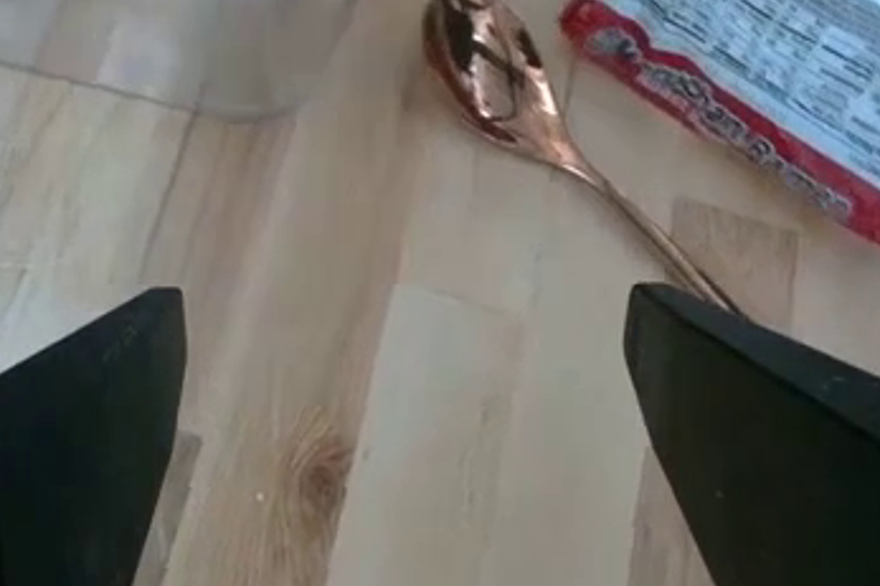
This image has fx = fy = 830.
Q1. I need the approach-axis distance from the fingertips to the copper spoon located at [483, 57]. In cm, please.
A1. 16.7

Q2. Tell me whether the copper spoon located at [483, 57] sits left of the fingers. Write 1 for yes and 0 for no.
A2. 0

